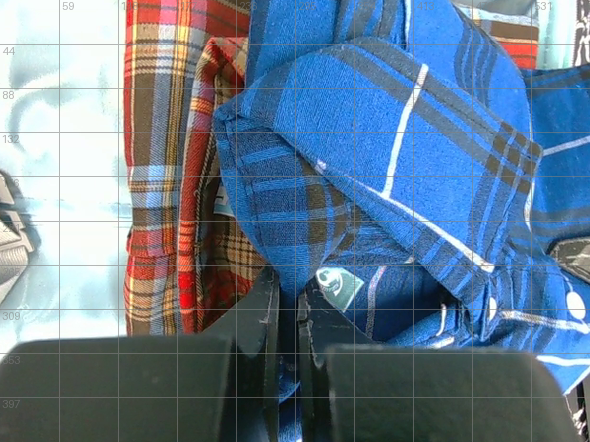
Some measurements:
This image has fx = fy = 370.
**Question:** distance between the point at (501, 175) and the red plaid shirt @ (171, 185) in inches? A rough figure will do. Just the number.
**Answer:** 6

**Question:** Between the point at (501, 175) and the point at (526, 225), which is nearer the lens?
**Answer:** point at (501, 175)

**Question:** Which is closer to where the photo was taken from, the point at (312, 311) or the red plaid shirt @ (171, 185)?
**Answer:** point at (312, 311)

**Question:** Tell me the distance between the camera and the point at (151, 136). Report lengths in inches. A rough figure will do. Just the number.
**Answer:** 7

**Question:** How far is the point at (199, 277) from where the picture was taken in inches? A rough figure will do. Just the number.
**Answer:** 7

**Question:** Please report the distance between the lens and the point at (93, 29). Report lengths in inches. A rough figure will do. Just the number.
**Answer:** 10

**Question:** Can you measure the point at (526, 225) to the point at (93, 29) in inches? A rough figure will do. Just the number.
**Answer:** 12

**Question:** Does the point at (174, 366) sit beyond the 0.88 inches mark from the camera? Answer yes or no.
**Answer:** yes

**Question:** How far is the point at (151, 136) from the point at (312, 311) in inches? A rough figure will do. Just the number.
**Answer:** 5

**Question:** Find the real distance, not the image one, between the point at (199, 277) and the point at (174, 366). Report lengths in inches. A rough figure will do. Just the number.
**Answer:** 6

